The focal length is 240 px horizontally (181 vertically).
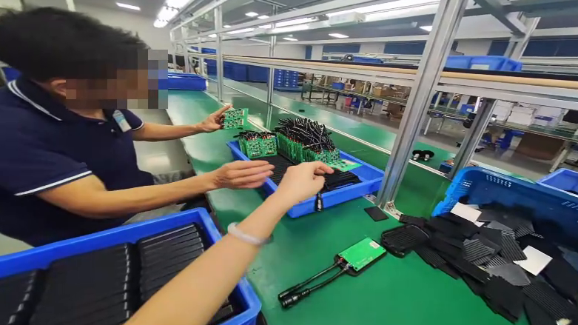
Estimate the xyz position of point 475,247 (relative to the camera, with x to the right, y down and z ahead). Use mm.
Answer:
(421, 263, 485)

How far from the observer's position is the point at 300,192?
38.2 cm

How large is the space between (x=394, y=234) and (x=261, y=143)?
0.63 metres

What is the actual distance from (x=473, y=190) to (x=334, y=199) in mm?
419

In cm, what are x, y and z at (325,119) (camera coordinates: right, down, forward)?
(95.2, -154.4, 618.5)

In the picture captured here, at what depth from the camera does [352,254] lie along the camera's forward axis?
0.51 metres

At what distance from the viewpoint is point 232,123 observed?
933 mm

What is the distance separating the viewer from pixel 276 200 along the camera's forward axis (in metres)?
0.38

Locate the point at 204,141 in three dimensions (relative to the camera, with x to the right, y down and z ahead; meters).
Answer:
(-0.894, -0.314, 2.858)

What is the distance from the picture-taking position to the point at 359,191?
70.8 centimetres

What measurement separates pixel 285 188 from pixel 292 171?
0.138 ft

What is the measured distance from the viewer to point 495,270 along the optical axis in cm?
44.1

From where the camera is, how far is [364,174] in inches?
32.10

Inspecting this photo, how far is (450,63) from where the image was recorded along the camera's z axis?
56.6cm

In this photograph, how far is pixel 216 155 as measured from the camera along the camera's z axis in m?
2.86
